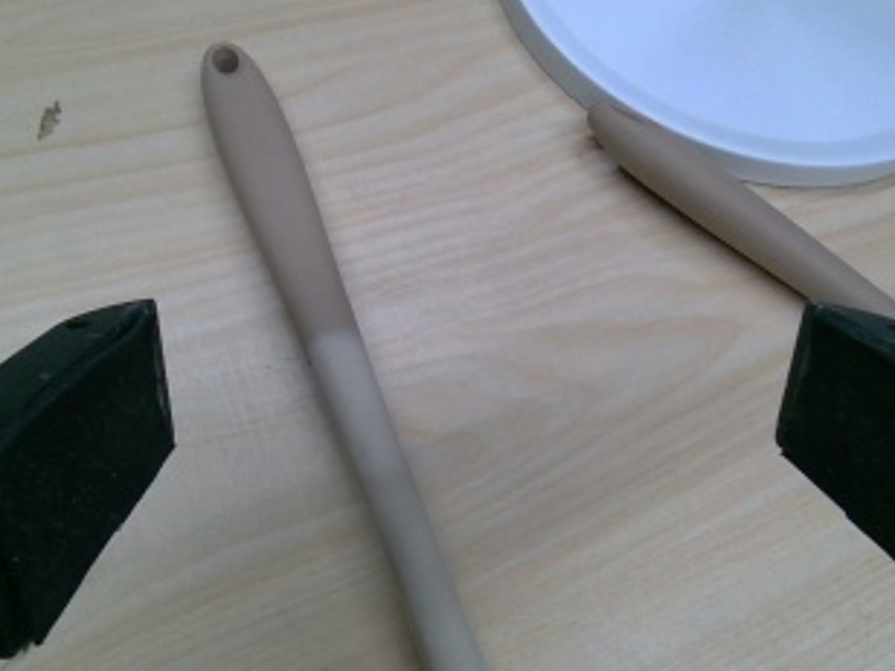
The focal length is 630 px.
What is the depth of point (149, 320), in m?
0.088
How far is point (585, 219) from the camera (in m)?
0.215
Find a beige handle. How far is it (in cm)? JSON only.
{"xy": [663, 161], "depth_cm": 20.9}
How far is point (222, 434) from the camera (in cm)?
17.3
